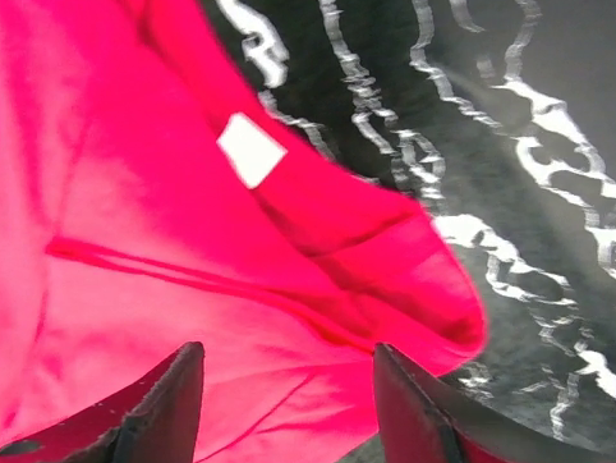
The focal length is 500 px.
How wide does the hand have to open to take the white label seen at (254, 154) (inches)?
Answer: About 1.0 inches
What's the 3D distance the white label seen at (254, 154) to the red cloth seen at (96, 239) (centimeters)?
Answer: About 8.6 centimeters
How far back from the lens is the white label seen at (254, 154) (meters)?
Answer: About 0.221 meters
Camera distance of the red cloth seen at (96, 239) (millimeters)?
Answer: About 236 millimeters
